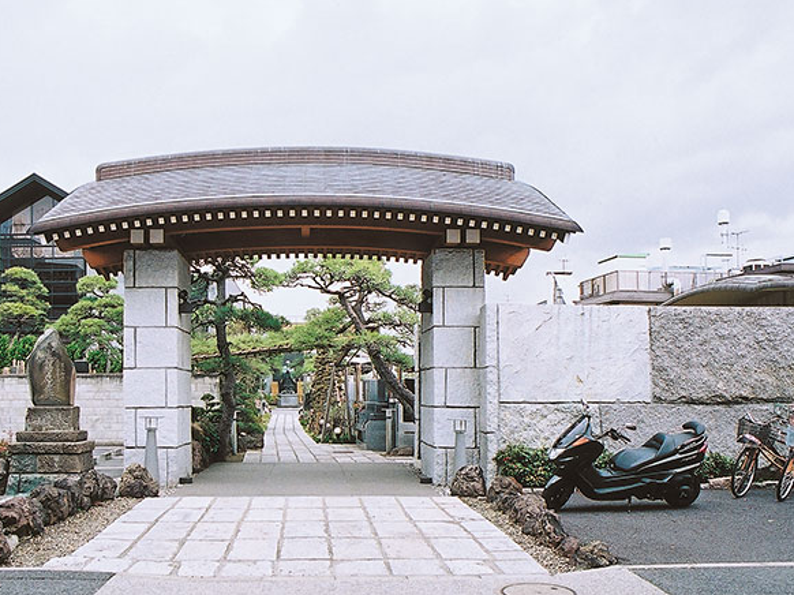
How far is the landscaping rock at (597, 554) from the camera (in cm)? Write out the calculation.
Endpoints: (575, 559), (616, 556)
Actual size ≈ 36.5 cm
Apparent size = √((616 − 575)² + (559 − 556)²) = 41 px
Focal length ≈ 760 px
Depth = focal length × actual size ÷ apparent size = 760 × 36.5 ÷ 41 = 676.6 cm
